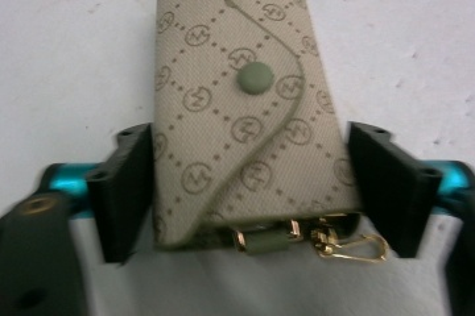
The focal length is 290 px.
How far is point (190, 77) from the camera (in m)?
0.087
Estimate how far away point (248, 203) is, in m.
0.075
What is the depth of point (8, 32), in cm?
12.7
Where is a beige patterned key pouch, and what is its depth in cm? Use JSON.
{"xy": [252, 167], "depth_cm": 7.7}
